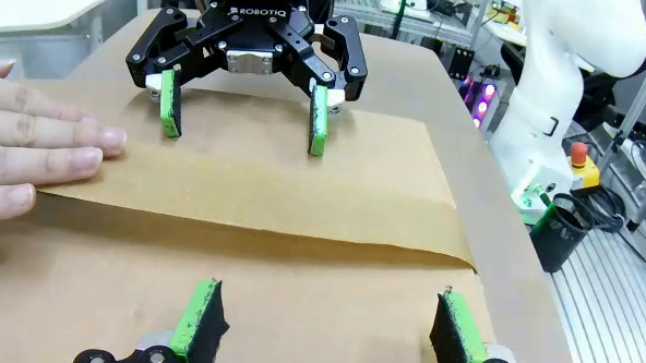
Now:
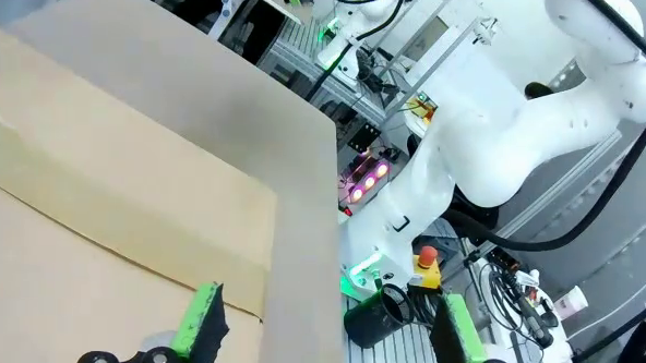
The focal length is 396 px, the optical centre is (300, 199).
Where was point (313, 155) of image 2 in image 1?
[428, 85]
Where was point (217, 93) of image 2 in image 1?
hidden
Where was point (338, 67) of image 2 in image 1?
[406, 4]
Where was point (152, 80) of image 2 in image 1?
hidden
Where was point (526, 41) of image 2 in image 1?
out of view
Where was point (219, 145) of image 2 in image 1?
hidden
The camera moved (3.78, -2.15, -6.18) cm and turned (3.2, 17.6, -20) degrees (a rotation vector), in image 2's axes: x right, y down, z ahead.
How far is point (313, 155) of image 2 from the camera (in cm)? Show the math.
In image 1: (428, 85)
Lens distortion: too large to triangulate
Depth ≈ 70.5 cm
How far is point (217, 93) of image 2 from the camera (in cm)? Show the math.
In image 1: hidden, so can't triangulate
Depth ≈ 68.5 cm
